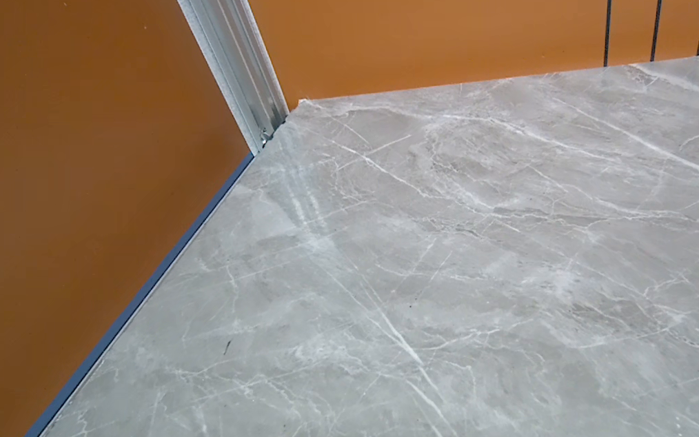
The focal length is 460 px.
Which is at a greater distance from the camera, the spot at pixel (217, 236) or the spot at pixel (639, 220)? Use a full sentence.
Answer:
Between the spot at pixel (639, 220) and the spot at pixel (217, 236), the one that lies farther from the camera is the spot at pixel (217, 236).
Find the distance between the spot at pixel (476, 414) and the spot at pixel (639, 220). Use cm. Use a full sentence.
Answer:
The vector from the spot at pixel (476, 414) to the spot at pixel (639, 220) has a length of 14.0cm.
Can you tell how far the spot at pixel (235, 134) is from the camera in cm? Use a full sentence.
Answer:
Judging by eye, the spot at pixel (235, 134) is 49.0cm from the camera.
Tell me the distance from the viewpoint to the spot at pixel (497, 429). Use cm. Use a full sentence.
Answer:
From the lens, the spot at pixel (497, 429) is about 17.1cm away.
